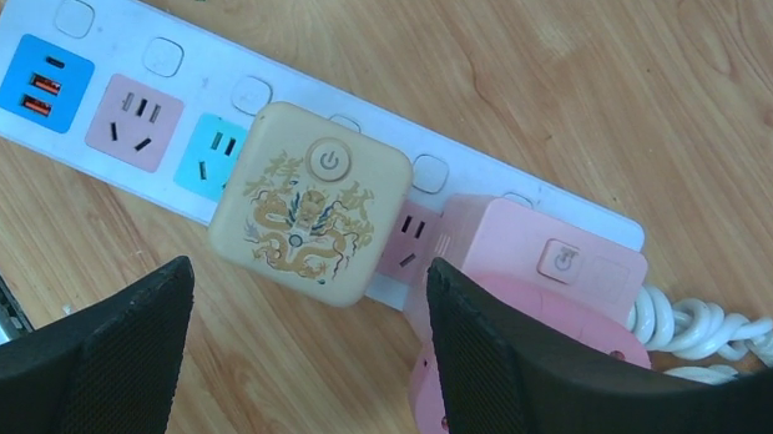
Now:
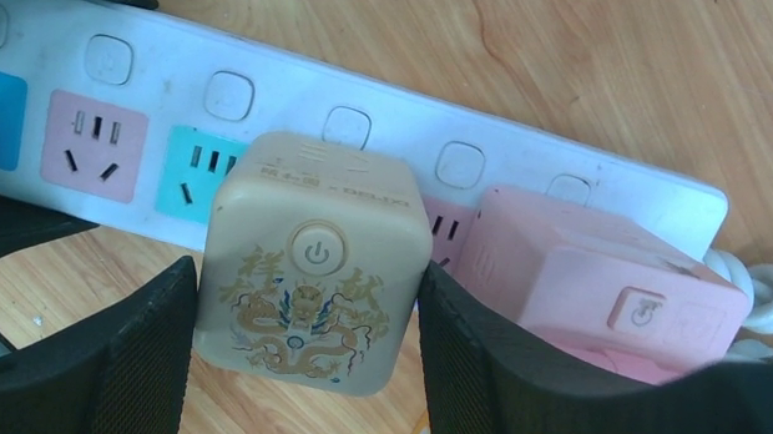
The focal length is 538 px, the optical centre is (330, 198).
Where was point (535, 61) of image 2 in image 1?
[516, 105]
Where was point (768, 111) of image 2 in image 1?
[701, 158]
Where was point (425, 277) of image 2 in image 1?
moved
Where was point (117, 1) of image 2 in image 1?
moved
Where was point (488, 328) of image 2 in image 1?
on the gripper
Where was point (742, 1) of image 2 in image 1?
[668, 73]
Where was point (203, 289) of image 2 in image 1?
moved
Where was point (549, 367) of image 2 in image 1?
on the gripper
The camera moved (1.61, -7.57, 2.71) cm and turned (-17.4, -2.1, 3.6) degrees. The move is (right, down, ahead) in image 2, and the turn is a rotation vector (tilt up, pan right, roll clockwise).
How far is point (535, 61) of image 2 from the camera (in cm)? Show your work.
Match in image 1: (516, 105)
Lens distortion: small
Corrected for the turn = (516, 105) rotated by (17.4, 2.1, -3.6) degrees = (548, -96)
Disparity in y = -96 − 61 = -157 px
Pixels from centre = -96 − 198 = -294 px
Depth = (focal length × move down − pixels from centre × move ahead) / disparity = (538 × (-7.57) − (-294) × 2.71) / (-157) = (-4072.66 − (-796.74)) / (-157) = -3275.92 / (-157) = 20.9 cm
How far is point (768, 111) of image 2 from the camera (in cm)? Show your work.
Match in image 1: (701, 158)
Lens distortion: small
Corrected for the turn = (701, 158) rotated by (17.4, 2.1, -3.6) degrees = (754, -47)
Disparity in y = -47 − 111 = -158 px
Pixels from centre = -47 − 198 = -245 px
Depth = (focal length × move down − pixels from centre × move ahead) / disparity = (538 × (-7.57) − (-245) × 2.71) / (-158) = (-4072.66 − (-663.95)) / (-158) = -3408.71 / (-158) = 21.6 cm
